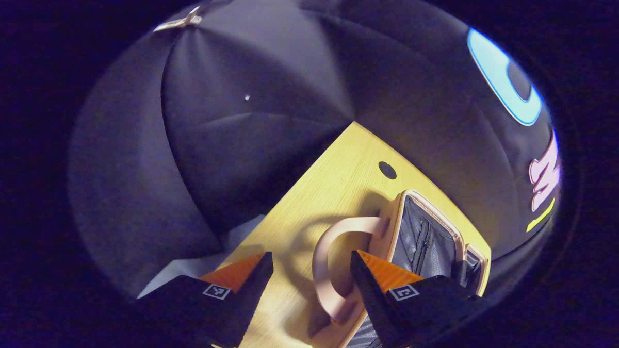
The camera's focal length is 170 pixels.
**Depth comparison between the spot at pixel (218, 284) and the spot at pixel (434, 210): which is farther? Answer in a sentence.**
In this photo, of the spot at pixel (218, 284) and the spot at pixel (434, 210), the more distant one is the spot at pixel (434, 210).

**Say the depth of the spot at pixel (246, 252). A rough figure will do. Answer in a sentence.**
Along the camera's viewing axis, the spot at pixel (246, 252) is 150 mm out.

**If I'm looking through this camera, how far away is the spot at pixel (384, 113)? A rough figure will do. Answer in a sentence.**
Relative to the camera, the spot at pixel (384, 113) sits at a depth of 327 mm.

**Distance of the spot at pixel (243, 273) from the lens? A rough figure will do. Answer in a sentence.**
In camera coordinates, the spot at pixel (243, 273) has a depth of 87 mm.

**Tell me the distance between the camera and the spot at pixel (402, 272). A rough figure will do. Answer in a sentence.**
The depth of the spot at pixel (402, 272) is 80 mm.

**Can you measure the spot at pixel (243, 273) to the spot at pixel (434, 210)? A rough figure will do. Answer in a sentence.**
The spot at pixel (243, 273) and the spot at pixel (434, 210) are 284 mm apart.

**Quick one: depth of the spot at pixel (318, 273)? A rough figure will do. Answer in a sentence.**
The camera sees the spot at pixel (318, 273) at a depth of 119 mm.

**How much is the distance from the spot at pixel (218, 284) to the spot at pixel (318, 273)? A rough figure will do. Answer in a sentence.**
From the spot at pixel (218, 284) to the spot at pixel (318, 273) it is 85 mm.

